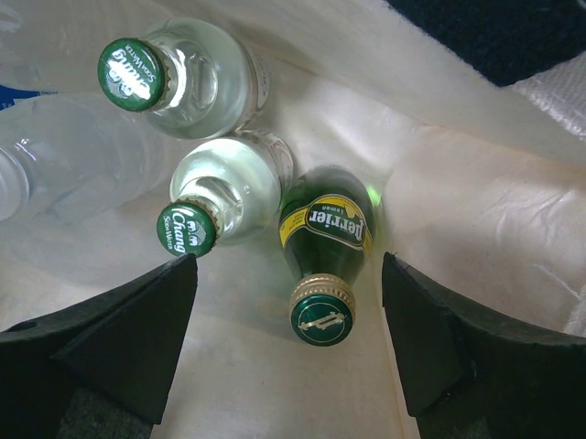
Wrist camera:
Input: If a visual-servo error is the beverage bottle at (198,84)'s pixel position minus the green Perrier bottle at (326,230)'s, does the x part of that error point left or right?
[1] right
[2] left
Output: [2]
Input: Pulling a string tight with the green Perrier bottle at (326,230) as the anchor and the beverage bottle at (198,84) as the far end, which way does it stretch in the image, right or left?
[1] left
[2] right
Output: [1]
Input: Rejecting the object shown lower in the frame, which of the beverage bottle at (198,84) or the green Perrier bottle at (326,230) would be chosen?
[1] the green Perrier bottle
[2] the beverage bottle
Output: [2]
